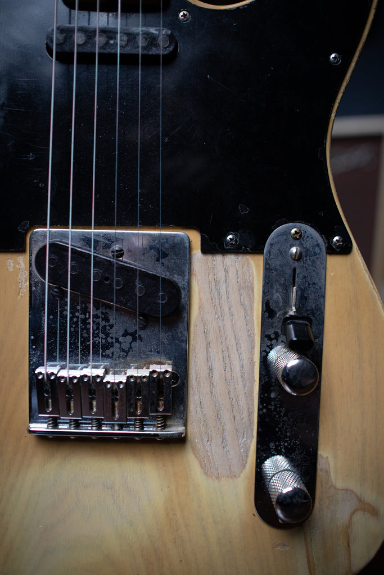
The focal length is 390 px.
Give me the depth of the tone knob near (286, 489). -> I'd say 17.4 cm.
please estimate depth for point (271, 228) -> Around 18.7 cm.
What is the distance between the camera and the chrome bridge plate? -> The chrome bridge plate sits about 18.9 cm away.
depth from camera for point (143, 68) -> Roughly 18.5 cm.
Find the distance between point (28, 319) and the camera. -> About 19.0 cm from the camera.
